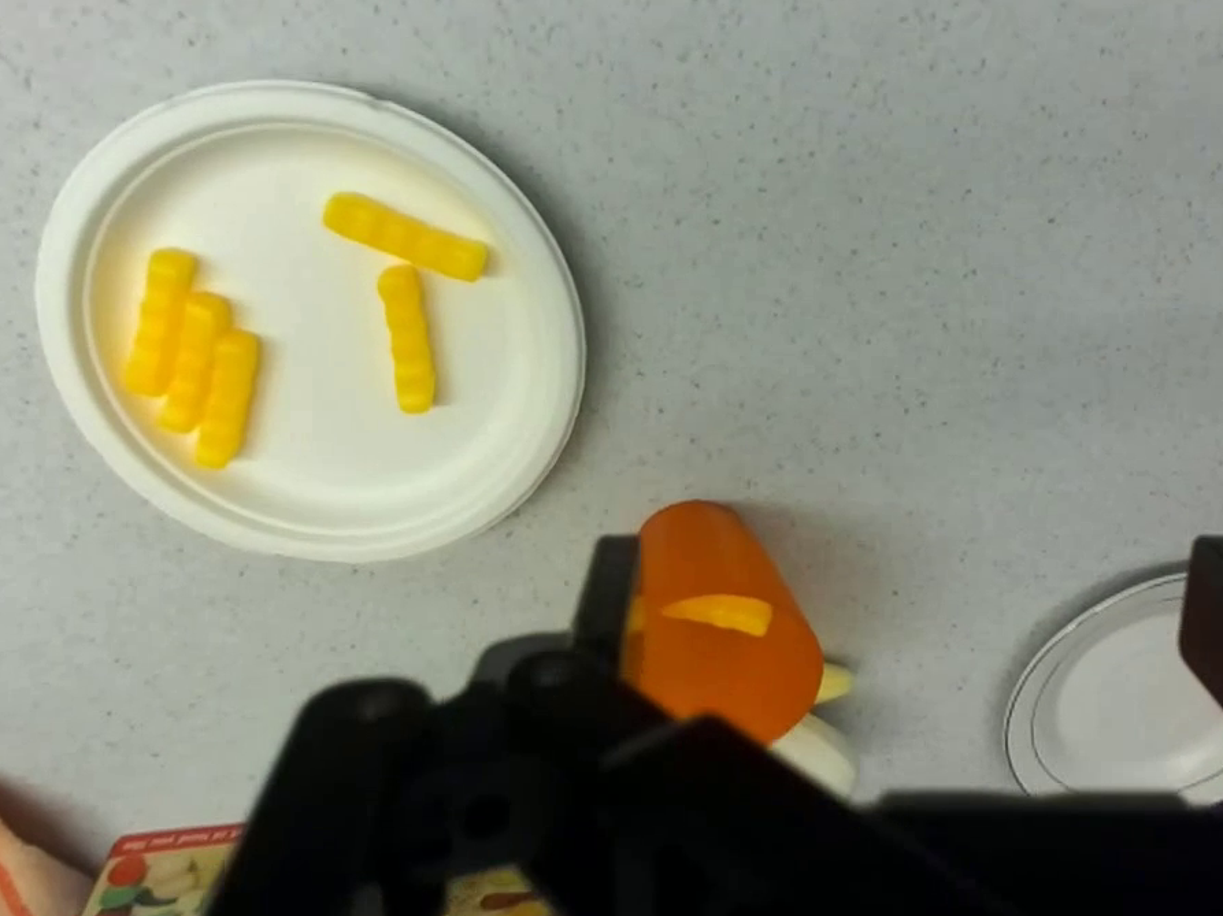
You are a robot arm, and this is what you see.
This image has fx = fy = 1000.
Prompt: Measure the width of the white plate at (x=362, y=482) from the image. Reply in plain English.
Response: Somewhere near 0.179 meters.

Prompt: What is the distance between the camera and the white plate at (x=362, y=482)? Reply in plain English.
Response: About 0.380 meters from the camera.

